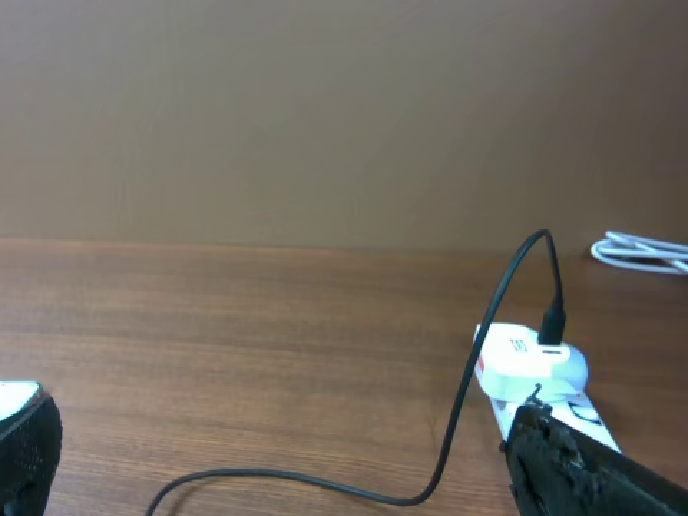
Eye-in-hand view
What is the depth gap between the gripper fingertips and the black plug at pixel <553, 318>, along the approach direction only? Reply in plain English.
Something like 8.2 inches.
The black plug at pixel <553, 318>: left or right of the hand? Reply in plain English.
Pretty sure it's right.
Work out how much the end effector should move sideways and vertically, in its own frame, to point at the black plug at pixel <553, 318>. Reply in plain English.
Move 7.5 inches right and 4.1 inches down.
